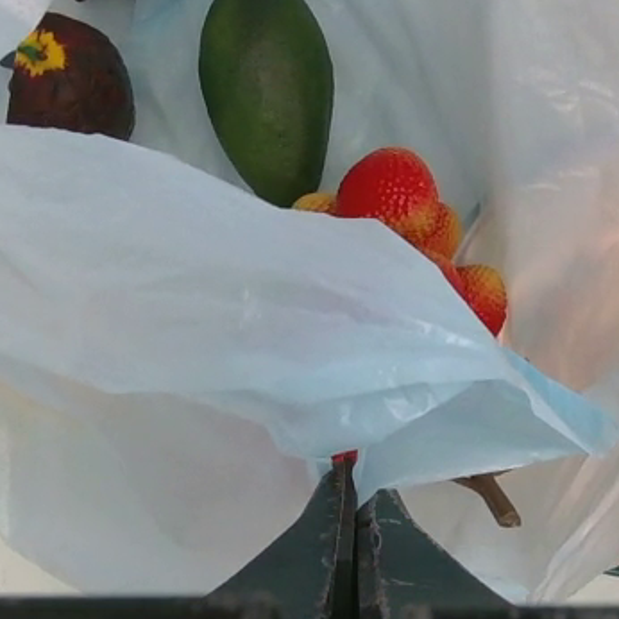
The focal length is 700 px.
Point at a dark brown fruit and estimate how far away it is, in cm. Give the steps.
Position in the image: (72, 72)
Edges: (13, 65), (128, 81)
Apparent size = √((128 − 13)² + (81 − 65)²) = 116 px
True size ≈ 4.7 cm
Depth = focal length × true size ÷ apparent size = 700 × 4.7 ÷ 116 = 28.4 cm
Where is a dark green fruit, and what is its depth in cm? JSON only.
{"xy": [265, 76], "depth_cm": 29.1}
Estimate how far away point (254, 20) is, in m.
0.290
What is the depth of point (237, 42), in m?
0.291
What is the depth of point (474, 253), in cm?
31.7
